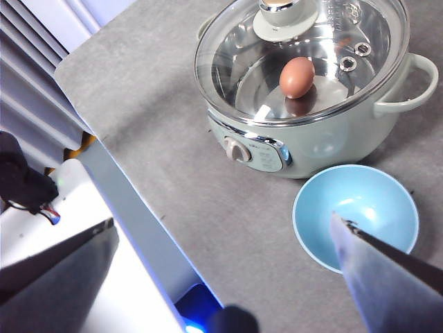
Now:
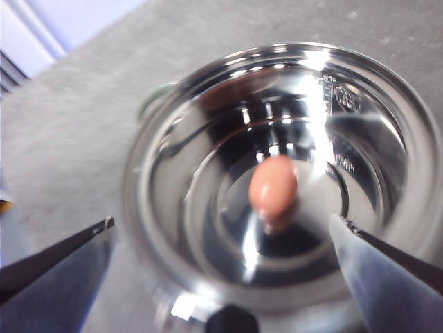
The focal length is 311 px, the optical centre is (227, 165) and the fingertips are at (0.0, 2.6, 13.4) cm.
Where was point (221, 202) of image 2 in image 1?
[259, 98]
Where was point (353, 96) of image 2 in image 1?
[356, 9]
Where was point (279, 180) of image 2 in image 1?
[301, 71]
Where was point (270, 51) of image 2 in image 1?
out of view
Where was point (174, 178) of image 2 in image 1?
[231, 72]
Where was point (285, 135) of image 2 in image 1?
[306, 52]
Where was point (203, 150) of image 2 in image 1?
[251, 59]
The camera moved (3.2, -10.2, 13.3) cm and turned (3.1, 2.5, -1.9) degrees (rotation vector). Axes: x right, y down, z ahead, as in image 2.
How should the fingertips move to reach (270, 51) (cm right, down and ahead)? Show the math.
In image 1: out of view, so can't triangulate
Depth ≈ 28.5 cm
Right of the camera = (x − centre x) × depth / focal length = (270 − 227) × 28.5 / 311 = 3.9 cm
Down from the camera = (y − centre y) × depth / focal length = (51 − 165) × 28.5 / 311 = -10.4 cm
Offset = (right, down, depth) − fingertips = (3.9, -10.4, 28.5) − (0.0, 2.6, 13.4) = (3.9, -13.0, 15.1) cm
If I closed now, would that point be between the fingertips? no
